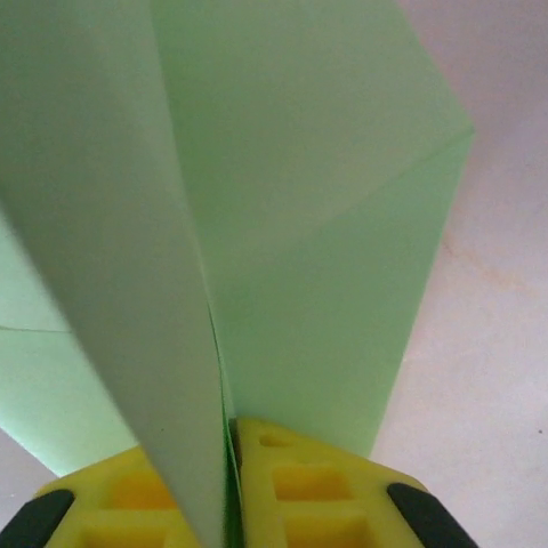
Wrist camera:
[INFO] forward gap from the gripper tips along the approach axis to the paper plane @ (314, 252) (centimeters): 1.0
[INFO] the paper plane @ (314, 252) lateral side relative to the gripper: right
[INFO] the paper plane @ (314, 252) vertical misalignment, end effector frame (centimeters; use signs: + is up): 3.8
